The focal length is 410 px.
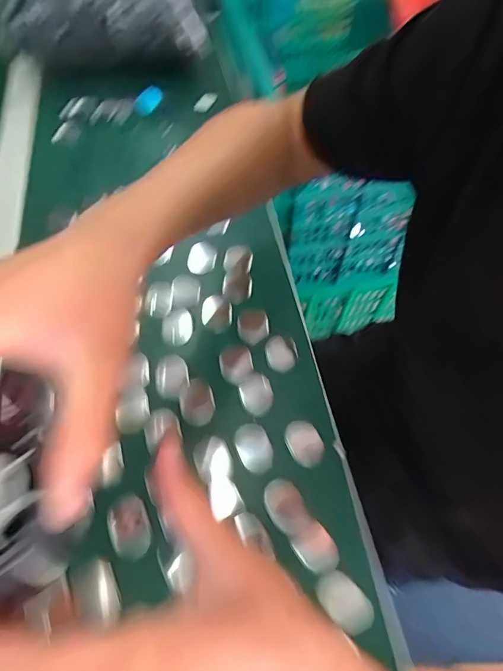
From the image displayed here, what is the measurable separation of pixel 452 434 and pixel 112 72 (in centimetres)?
66.2

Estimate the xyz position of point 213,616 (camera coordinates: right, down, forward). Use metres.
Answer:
(-0.014, 0.105, 0.151)

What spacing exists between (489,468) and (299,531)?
10.32 inches

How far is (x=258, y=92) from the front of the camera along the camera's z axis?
89.6cm

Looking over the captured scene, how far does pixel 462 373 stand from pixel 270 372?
26.5 centimetres

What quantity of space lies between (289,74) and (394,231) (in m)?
0.493

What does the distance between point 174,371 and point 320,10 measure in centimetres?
101.1

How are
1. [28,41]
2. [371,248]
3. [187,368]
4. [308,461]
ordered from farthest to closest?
1. [371,248]
2. [28,41]
3. [187,368]
4. [308,461]

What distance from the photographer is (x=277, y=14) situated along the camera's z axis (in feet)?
2.826

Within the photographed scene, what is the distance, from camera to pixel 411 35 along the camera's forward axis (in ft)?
0.878

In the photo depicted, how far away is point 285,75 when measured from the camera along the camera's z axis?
37.24 inches

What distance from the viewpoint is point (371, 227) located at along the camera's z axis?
0.749m

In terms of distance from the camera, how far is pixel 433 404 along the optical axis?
0.497 metres

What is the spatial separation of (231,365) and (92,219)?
0.211 m

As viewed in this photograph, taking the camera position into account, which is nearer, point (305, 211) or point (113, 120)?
point (113, 120)

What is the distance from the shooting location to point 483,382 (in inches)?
19.14

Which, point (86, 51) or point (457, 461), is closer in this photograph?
point (457, 461)

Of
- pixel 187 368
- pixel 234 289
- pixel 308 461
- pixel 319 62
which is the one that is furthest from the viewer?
pixel 319 62

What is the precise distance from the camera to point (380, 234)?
771mm

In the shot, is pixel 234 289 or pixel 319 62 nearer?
pixel 234 289

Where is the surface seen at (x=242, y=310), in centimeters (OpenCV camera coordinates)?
(-1.0, -2.6, 42.5)

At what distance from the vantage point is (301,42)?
94.5cm

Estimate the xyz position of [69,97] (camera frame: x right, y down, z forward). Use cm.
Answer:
(-25.5, -33.3, 56.8)
